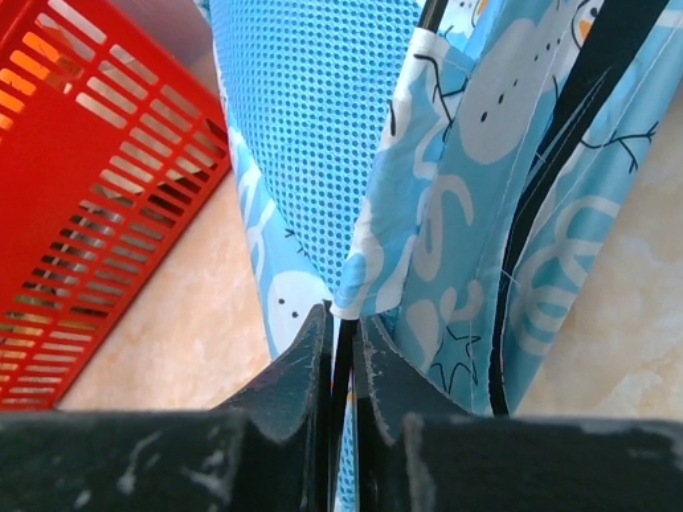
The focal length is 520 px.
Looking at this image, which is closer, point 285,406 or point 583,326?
point 285,406

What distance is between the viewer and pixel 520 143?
146 mm

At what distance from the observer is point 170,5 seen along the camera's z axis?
0.613 meters

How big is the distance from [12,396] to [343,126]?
0.501 meters

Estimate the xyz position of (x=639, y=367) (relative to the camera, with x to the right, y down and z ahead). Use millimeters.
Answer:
(148, 55, 252)

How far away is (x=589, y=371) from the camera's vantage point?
0.869 feet

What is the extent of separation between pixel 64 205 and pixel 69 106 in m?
0.087

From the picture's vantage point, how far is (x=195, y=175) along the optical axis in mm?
500

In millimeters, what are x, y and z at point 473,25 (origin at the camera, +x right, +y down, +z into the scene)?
(30, -52, 115)

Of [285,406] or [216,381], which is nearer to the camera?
[285,406]

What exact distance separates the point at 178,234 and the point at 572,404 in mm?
398

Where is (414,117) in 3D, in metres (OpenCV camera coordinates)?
(0.016, -0.030, 0.111)

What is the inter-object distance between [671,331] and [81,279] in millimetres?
470

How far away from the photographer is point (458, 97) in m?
0.117

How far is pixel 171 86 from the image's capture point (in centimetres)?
43.2

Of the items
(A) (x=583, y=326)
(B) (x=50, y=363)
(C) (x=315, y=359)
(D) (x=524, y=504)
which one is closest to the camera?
(D) (x=524, y=504)

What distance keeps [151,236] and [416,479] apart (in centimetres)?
51.2

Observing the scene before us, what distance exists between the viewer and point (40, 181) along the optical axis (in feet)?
1.361

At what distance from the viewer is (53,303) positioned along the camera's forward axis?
19.38 inches

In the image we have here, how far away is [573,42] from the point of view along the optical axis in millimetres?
142

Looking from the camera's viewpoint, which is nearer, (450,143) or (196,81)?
(450,143)

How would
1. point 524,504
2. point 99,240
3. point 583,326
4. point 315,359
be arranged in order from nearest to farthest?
point 524,504, point 315,359, point 583,326, point 99,240

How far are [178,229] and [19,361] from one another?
7.54 inches
